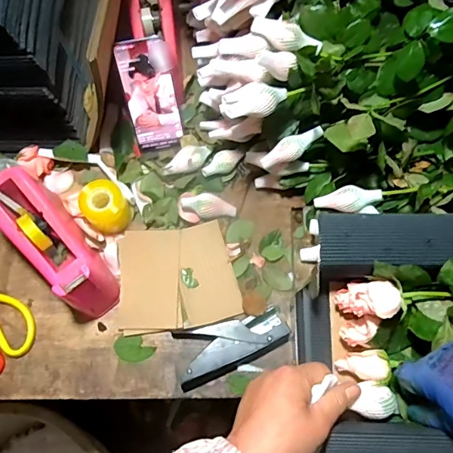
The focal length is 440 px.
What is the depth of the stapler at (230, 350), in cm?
56.8
